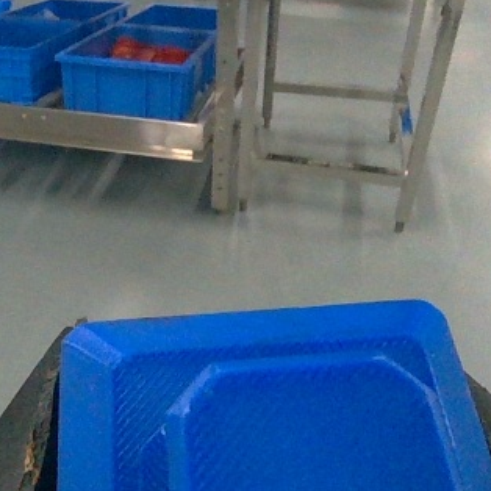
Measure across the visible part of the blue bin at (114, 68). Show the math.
Real size: about 37.7 cm
Edges: (59, 63), (201, 77)
Size in pixels = sqrt((201 - 59)^2 + (77 - 63)^2) = 143 px
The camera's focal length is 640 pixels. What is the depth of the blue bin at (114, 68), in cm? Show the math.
Distance from the camera = focal length * real size / size in pixels = 640 * 37.7 / 143 = 168.7 cm
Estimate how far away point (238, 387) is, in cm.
6.7
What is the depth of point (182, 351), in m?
0.069
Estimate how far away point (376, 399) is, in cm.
6.8
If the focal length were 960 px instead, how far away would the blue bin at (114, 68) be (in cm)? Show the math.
Distance from the camera = focal length * real size / size in pixels = 960 * 37.7 / 143 = 253.1 cm
